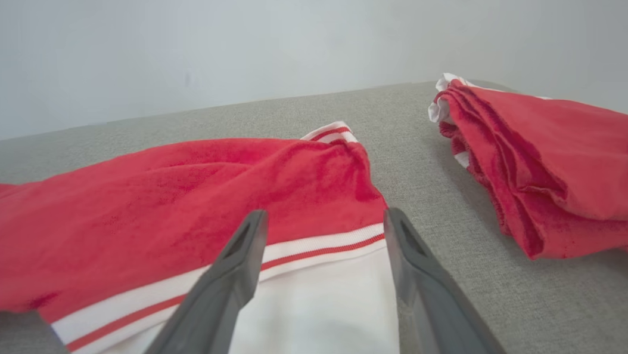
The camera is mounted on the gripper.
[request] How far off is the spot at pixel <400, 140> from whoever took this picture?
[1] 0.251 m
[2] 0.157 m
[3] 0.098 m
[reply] [1] 0.251 m
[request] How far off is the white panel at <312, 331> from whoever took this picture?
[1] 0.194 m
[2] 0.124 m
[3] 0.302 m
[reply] [2] 0.124 m
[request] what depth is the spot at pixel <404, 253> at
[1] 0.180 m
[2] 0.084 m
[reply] [2] 0.084 m
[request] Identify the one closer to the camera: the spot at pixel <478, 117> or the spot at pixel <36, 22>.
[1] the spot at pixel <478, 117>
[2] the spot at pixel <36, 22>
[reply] [1] the spot at pixel <478, 117>
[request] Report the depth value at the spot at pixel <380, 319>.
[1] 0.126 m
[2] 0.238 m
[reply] [1] 0.126 m
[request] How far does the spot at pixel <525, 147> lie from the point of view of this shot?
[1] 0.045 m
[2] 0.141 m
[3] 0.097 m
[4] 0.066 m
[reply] [2] 0.141 m
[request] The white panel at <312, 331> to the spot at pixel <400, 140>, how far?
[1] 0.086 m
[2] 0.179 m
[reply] [2] 0.179 m
